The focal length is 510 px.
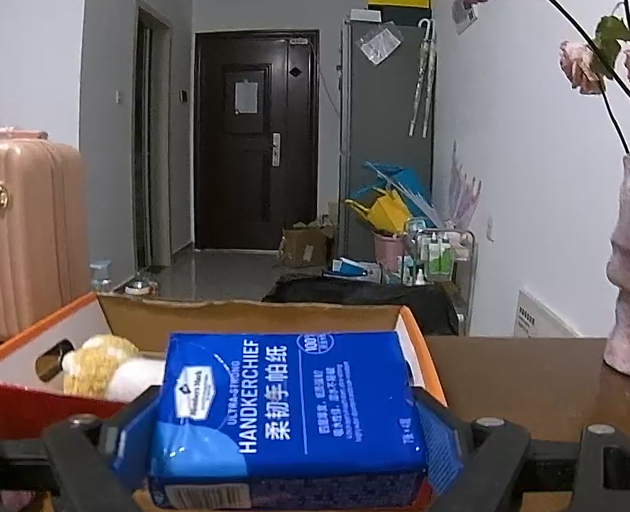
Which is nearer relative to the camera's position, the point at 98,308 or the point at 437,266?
the point at 98,308

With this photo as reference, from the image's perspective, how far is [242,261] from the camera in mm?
4502

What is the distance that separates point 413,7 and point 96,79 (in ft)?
6.445

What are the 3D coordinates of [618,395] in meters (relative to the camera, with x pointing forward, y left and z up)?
(0.442, -0.311, -0.138)

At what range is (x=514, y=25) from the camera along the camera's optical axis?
4.858 feet

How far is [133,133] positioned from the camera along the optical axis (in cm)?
349.2

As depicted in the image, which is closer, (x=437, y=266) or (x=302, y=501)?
(x=302, y=501)

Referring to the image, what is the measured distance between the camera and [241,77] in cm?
459.3

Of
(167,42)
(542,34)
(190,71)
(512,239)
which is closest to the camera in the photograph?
(542,34)

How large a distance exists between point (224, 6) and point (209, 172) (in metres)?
1.622

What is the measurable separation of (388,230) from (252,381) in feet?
8.437

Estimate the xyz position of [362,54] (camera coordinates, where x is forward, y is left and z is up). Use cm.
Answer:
(286.5, -28.8, 119.6)

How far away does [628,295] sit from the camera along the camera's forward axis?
1.617 feet

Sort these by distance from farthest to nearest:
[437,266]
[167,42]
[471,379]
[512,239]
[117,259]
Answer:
[167,42] → [117,259] → [437,266] → [512,239] → [471,379]

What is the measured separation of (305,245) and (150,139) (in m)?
1.550

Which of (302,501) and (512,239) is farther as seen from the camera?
(512,239)

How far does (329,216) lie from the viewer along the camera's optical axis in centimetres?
473.6

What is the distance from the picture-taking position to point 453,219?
2.387 meters

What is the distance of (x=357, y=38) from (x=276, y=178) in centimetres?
211.3

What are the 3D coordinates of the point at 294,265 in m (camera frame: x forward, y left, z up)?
(4.338, 0.177, -0.079)

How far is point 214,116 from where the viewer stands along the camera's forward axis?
15.323 feet

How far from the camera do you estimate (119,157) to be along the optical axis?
3170 mm

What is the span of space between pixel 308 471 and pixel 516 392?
1.349 feet
